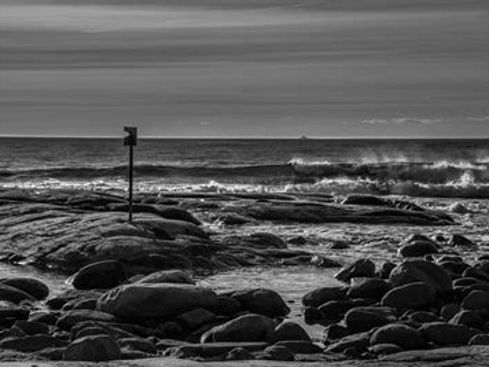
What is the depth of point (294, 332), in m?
8.852
